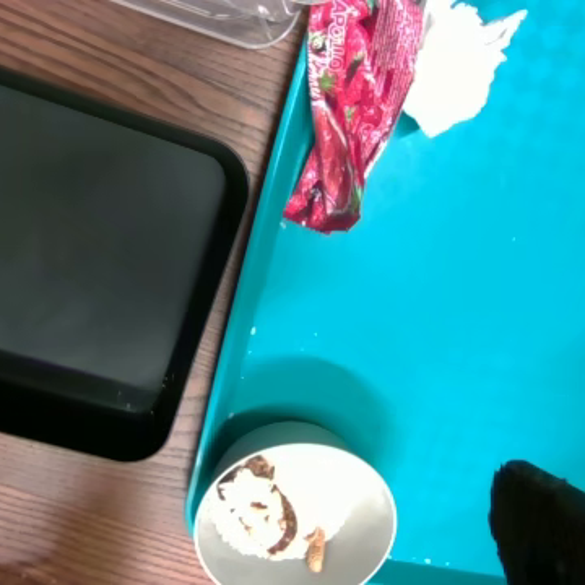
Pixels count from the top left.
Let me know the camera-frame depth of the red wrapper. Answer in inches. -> 10.0 inches
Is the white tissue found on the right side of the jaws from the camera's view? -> yes
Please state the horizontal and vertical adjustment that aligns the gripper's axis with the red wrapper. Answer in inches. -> right: 2.3 inches and up: 2.9 inches
